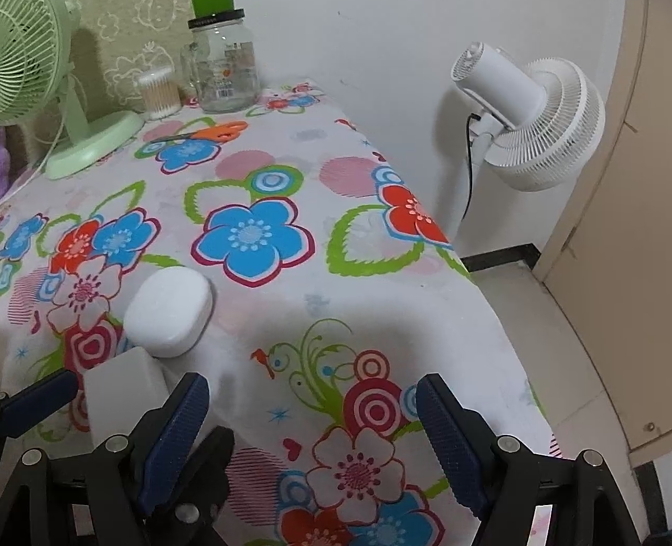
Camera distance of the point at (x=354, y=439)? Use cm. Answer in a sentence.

The camera sees the point at (x=354, y=439) at a depth of 12.5 cm.

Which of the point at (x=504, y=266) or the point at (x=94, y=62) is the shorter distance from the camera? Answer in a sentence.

Comparing how far the point at (x=504, y=266) and the point at (x=94, y=62) are from the camera, the nearer is the point at (x=94, y=62).

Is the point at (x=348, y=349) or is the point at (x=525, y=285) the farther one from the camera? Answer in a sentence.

When the point at (x=348, y=349) and the point at (x=525, y=285) are compared by camera distance, the farther is the point at (x=525, y=285).

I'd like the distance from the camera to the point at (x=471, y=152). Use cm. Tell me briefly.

The depth of the point at (x=471, y=152) is 51.9 cm.

